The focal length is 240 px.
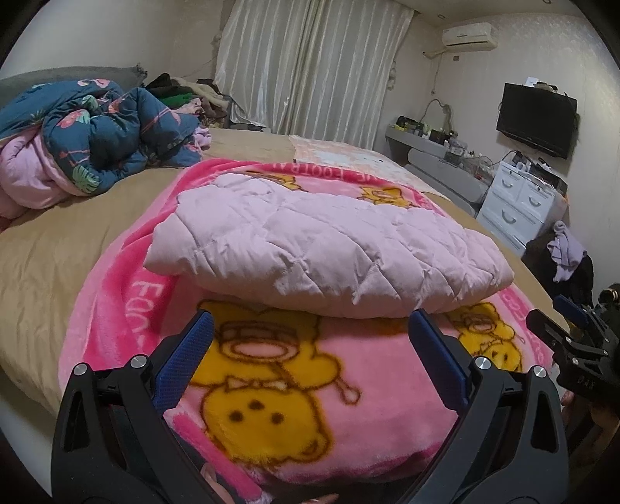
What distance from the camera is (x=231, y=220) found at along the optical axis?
10.15 inches

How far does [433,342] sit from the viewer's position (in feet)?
0.288

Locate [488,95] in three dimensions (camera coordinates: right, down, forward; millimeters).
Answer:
(1739, -1465, 1462)

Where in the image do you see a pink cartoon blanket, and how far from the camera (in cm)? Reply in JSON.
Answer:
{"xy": [279, 392], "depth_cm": 21.8}

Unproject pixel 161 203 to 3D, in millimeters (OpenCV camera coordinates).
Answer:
(-374, -110, 513)

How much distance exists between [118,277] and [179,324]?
121mm

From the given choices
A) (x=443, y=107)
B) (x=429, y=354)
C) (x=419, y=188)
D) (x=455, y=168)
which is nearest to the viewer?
(x=429, y=354)

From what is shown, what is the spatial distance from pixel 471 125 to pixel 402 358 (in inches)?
100.78

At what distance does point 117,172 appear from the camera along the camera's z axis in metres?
0.607

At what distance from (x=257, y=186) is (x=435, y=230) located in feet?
1.076

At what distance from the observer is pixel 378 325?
12.27 inches

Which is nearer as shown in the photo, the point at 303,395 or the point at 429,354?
the point at 429,354

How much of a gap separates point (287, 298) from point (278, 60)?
2888 millimetres

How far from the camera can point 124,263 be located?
280mm

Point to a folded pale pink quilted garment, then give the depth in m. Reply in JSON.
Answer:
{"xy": [325, 248], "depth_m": 0.267}

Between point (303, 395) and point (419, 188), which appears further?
point (419, 188)

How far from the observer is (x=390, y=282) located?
280 mm

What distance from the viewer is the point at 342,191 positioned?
29.98 inches

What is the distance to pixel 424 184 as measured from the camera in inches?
46.23
